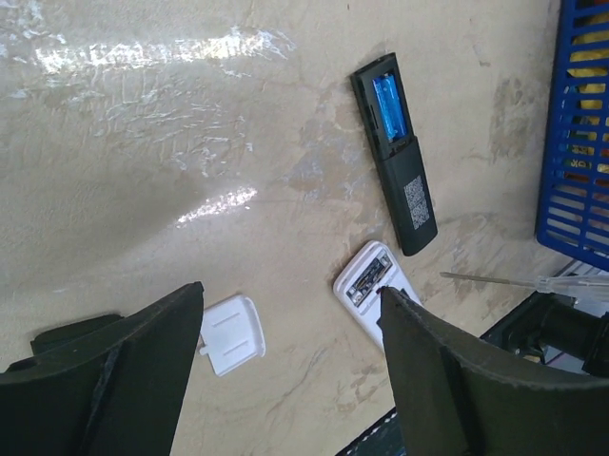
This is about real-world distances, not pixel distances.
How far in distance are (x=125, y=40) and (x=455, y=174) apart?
0.275 meters

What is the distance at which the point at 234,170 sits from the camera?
0.210m

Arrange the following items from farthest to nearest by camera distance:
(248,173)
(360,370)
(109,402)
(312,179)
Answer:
(360,370) → (312,179) → (248,173) → (109,402)

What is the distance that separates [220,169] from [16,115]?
90mm

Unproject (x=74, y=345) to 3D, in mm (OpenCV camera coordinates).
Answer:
(-54, 26, 84)

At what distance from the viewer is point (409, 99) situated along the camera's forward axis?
0.275 m

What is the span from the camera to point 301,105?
0.224 m

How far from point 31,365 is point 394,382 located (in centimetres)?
10.1

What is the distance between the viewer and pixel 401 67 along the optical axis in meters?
0.262

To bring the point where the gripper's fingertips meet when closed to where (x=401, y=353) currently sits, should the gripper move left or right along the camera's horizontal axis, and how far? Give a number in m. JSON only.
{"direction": "right", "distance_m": 0.036}

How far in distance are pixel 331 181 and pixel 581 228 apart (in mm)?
326

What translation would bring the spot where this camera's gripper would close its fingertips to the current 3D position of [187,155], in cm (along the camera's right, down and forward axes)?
(-5.6, -6.4, 4.4)

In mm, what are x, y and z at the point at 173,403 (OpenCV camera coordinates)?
(-43, 54, 115)

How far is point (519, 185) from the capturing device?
409 mm

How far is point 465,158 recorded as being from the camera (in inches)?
13.20

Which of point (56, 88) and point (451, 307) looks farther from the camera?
point (451, 307)

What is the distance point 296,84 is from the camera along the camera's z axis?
21.8 centimetres

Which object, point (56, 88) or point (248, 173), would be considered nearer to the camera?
point (56, 88)

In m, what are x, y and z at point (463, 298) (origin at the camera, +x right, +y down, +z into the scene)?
(0.167, 0.074, 0.403)

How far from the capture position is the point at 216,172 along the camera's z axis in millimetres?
204

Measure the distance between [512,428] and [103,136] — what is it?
0.603 ft

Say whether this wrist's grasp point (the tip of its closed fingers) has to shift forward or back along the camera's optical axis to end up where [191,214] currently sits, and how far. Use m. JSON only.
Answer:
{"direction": "forward", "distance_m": 0.054}

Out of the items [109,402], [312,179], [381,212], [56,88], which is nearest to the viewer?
[109,402]

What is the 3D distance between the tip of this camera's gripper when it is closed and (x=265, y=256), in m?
0.092

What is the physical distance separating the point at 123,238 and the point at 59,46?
3.44 inches

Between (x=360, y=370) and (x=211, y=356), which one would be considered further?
(x=360, y=370)

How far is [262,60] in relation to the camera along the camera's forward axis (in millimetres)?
202
